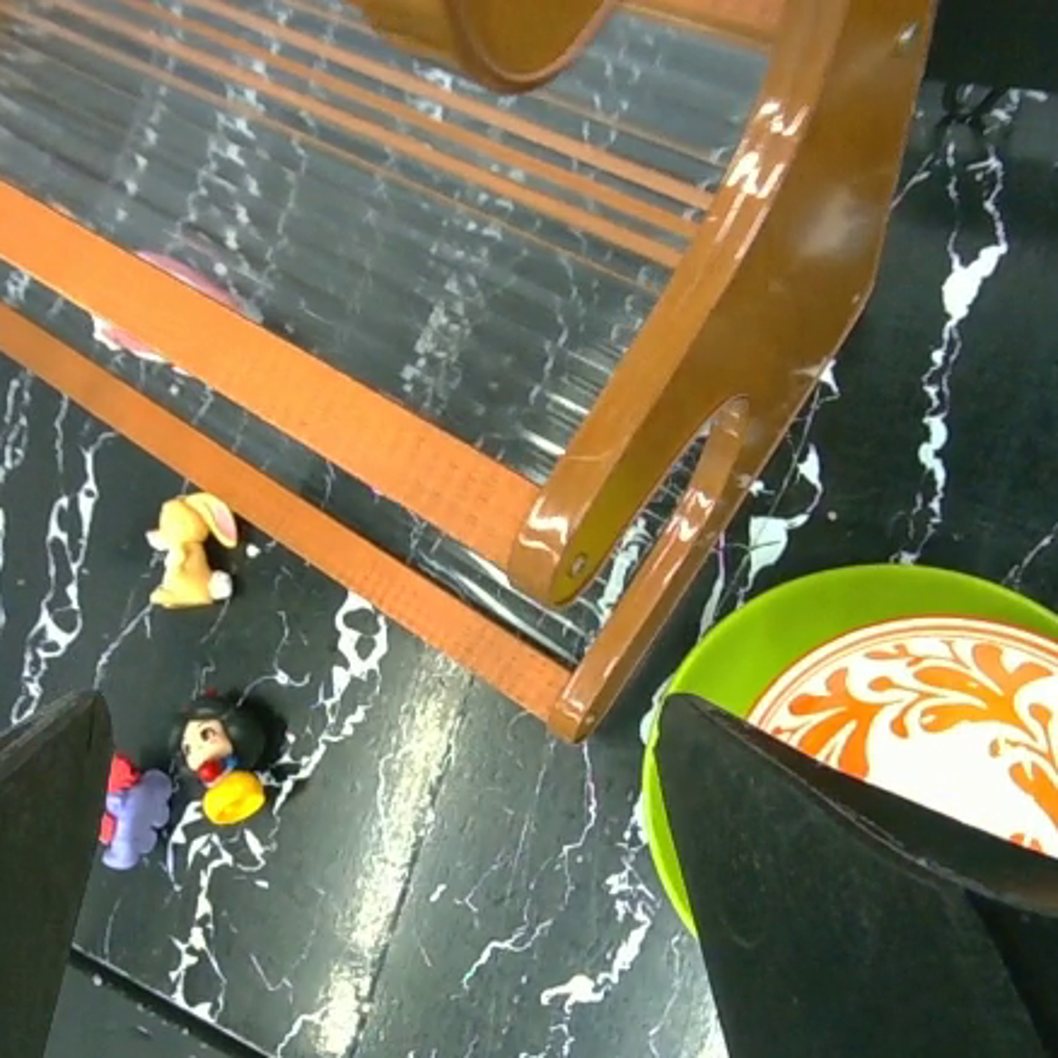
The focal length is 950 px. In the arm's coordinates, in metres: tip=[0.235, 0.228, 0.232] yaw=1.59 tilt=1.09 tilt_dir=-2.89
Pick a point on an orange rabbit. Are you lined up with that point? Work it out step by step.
Orange rabbit: at (192, 518)
Where the gripper would land, going straight down: (627, 733)
Offset right in the image ≈ -0.175 m
Offset up in the image ≈ 0.092 m
Image right, in the arm's axes = (cos(yaw), sin(yaw)) = (cos(1.59), sin(1.59)) = (-0.019, 1.000)
Image up, in the arm's axes = (-sin(yaw), cos(yaw)) = (-1.000, -0.019)
Move = offset right × image right + offset up × image up = -0.175 × (-0.019, 1.000) + 0.092 × (-1.000, -0.019) = (-0.089, -0.177) m
New position = tip + move = (0.235, 0.228) + (-0.089, -0.177) = (0.146, 0.051) m
Length of the move = √((-0.089)² + (-0.177)²) = 0.198 m
Lined up (within 0.02 m)? 0.198 ≥ 0.02, so no
